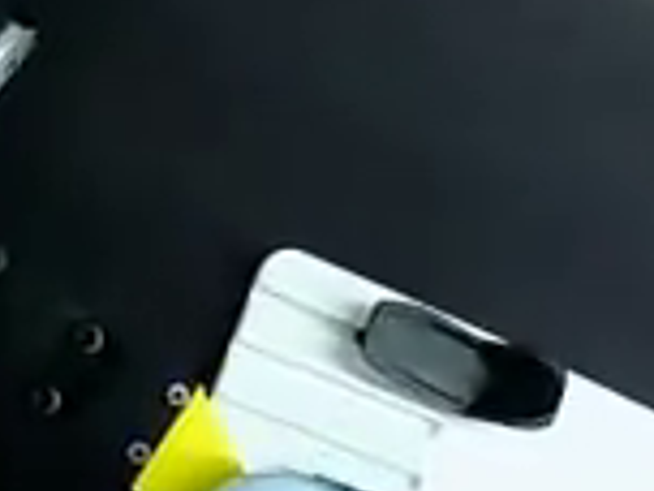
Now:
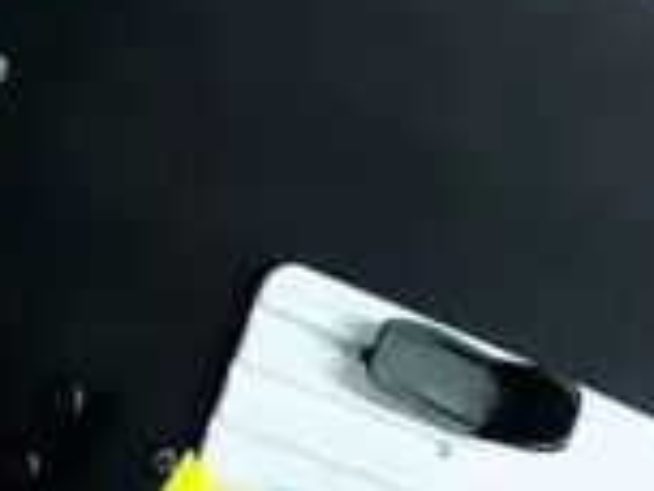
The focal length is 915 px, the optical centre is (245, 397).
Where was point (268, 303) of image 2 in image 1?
[267, 286]
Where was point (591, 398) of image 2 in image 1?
[575, 379]
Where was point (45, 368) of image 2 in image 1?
[66, 313]
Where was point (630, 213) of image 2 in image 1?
[615, 206]
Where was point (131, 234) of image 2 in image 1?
[135, 218]
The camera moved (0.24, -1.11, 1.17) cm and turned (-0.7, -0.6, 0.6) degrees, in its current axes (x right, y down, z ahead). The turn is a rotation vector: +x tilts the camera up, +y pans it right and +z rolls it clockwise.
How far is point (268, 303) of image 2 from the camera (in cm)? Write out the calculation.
Same point in image 1: (267, 286)
Lens distortion: small
With the camera's turn undone = (267, 286) rotated by (0.7, 0.6, -0.6) degrees = (275, 274)
Shift in y = 274 - 303 = -29 px
Pixels from centre = 274 - 397 = -123 px
Depth = (focal length · move down - pixels from centre · move ahead) / shift = (915 · (-1.11) - (-123) · 1.17) / (-29) = (-1015.65 - (-143.91)) / (-29) = -871.74 / (-29) = 30.1 cm
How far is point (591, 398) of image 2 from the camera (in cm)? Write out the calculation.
Same point in image 1: (575, 379)
Lens distortion: too large to triangulate
Depth by eye ≈ 31.2 cm
